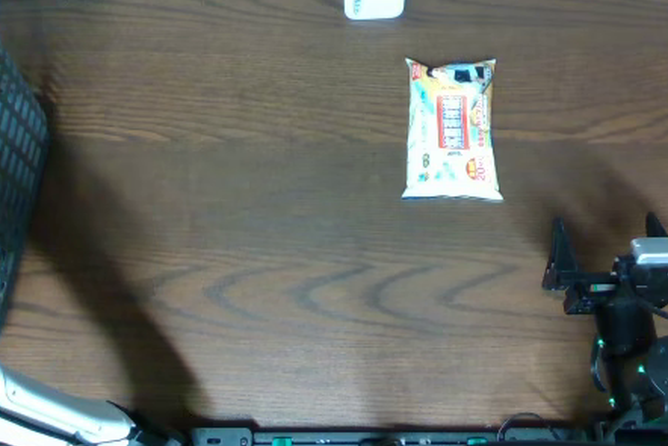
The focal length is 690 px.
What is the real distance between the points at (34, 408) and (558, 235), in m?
0.536
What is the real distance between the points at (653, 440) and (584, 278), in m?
0.160
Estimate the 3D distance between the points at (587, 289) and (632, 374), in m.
0.095
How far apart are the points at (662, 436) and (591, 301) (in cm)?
13.8
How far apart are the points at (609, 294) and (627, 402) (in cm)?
10.4
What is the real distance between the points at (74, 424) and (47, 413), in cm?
3.4
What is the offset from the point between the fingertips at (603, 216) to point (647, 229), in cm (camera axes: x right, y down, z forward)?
4.8, 1.3, -0.2
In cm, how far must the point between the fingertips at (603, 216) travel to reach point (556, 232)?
5.6
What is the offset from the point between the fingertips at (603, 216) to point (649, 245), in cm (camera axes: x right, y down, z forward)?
4.9, 3.2, -0.2
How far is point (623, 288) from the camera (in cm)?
69.2
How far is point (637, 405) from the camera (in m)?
0.643
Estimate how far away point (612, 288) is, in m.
0.692
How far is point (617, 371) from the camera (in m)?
0.675
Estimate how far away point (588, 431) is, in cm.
70.8
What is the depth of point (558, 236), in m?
0.747
